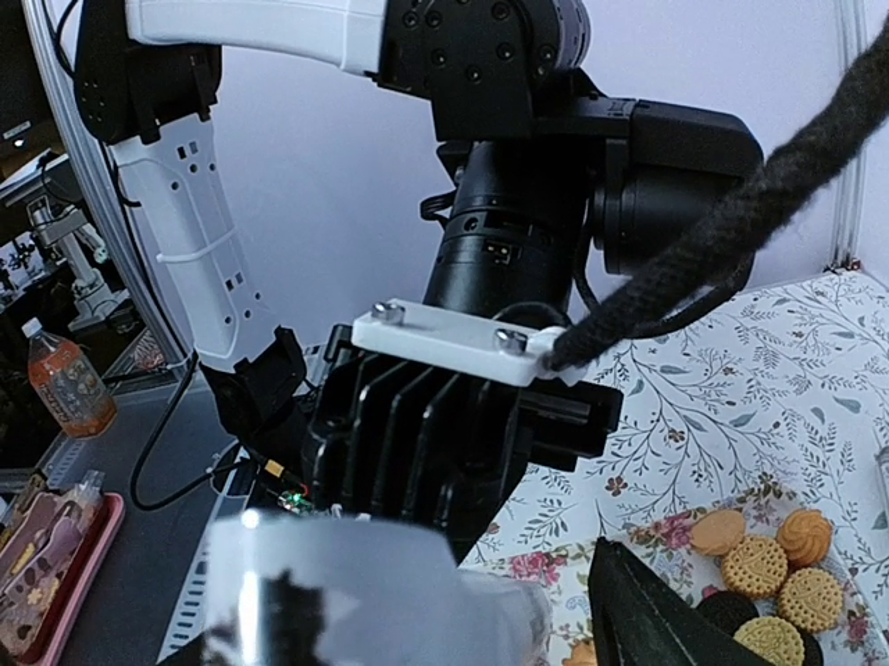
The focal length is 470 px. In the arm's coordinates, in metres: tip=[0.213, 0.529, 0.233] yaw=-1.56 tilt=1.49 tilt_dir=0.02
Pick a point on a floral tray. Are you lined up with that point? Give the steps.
Floral tray: pixel (653, 537)
Going straight down, the gripper lands at: (452, 572)
Offset right in the image: about 0.101 m
Offset up in the image: about 0.124 m
Image right, in the arm's axes = (cos(yaw), sin(yaw)) = (cos(-1.56), sin(-1.56)) = (0.011, -1.000)
Image up, in the arm's axes = (-sin(yaw), cos(yaw)) = (1.000, 0.011)
Move = offset right * image right + offset up * image up = 0.101 * (0.011, -1.000) + 0.124 * (1.000, 0.011) = (0.125, -0.100) m
Goal = tip + move = (0.213, 0.529) + (0.125, -0.100) = (0.338, 0.429) m
Length of the move = sqrt(0.125^2 + (-0.100)^2) = 0.160 m
Lined up (within 0.02 m)? 0.160 >= 0.02, so no
